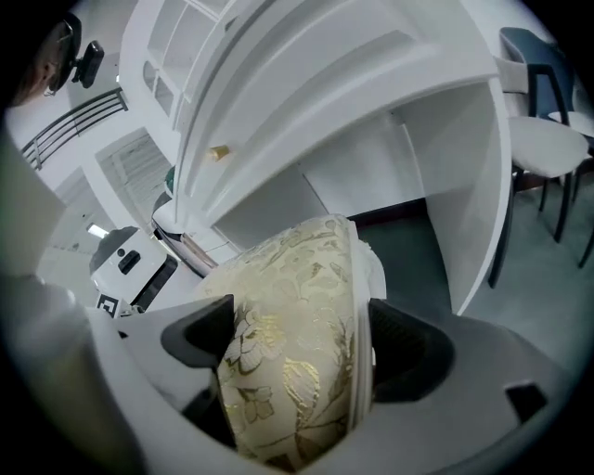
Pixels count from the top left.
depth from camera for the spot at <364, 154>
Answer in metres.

0.598 metres.

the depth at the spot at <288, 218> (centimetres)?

68.3 centimetres.

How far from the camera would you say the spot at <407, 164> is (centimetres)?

53.9 centimetres.

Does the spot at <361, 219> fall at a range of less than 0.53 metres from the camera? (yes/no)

No.

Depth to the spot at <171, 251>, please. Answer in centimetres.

99.3 centimetres.

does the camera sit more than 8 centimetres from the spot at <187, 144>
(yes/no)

Yes.

